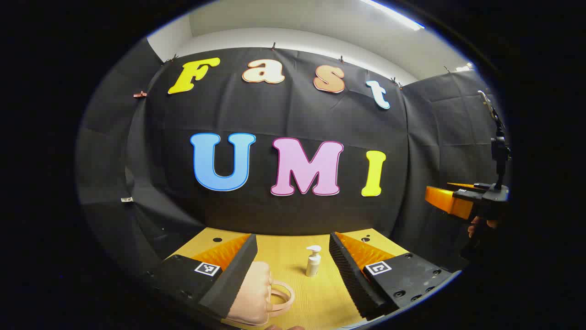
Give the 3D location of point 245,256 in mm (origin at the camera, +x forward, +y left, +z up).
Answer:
(97, 42, -84)

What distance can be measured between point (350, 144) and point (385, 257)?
762 mm

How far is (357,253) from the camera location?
0.297 ft

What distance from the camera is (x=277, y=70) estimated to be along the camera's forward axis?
0.671 m

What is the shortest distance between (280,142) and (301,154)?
11.8cm

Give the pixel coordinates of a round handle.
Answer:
(281, 298)

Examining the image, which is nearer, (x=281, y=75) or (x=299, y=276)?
(x=299, y=276)

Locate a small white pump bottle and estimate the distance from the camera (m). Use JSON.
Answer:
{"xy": [313, 261], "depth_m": 0.410}

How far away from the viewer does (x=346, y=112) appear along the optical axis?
29.92 inches

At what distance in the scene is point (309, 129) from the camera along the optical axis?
717 mm

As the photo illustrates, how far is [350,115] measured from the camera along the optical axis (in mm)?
765

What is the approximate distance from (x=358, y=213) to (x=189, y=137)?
3.538 ft

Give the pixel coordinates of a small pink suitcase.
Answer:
(256, 293)

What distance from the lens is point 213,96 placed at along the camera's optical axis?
0.625m

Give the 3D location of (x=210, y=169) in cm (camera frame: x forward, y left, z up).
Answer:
(64.3, 42.1, -1.0)

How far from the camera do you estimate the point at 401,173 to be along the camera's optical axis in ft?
2.712

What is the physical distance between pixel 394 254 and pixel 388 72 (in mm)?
1601

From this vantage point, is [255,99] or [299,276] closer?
[299,276]

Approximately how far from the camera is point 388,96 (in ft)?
2.678

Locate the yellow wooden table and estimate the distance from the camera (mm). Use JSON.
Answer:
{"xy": [293, 256], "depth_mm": 583}
